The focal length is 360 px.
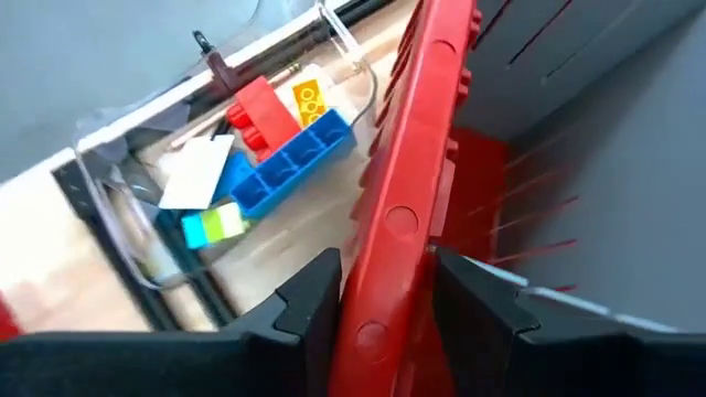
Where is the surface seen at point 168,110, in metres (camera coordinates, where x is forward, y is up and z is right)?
(0.395, 0.101, -0.209)

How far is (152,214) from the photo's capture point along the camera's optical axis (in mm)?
386

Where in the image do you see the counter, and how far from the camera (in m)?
(44, 291), 0.383 m

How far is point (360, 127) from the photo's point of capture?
16.62 inches

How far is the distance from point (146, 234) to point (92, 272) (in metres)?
0.070

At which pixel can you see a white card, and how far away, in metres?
[195,179], 0.378 metres

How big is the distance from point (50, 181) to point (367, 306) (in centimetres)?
46.0

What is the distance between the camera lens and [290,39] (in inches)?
16.06

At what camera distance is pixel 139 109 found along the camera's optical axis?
15.56 inches

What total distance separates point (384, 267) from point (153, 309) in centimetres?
37.6

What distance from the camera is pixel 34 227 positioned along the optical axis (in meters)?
0.388

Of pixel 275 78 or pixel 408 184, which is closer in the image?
pixel 408 184

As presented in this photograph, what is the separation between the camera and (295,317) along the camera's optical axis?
64 mm

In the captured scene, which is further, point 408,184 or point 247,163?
point 247,163

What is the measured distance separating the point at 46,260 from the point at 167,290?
0.134 metres

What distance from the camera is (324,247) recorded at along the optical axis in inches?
16.14

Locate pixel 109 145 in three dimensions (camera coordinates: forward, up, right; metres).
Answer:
(0.387, 0.062, -0.269)

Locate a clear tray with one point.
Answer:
(116, 225)

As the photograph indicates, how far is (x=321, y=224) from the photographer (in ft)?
1.352
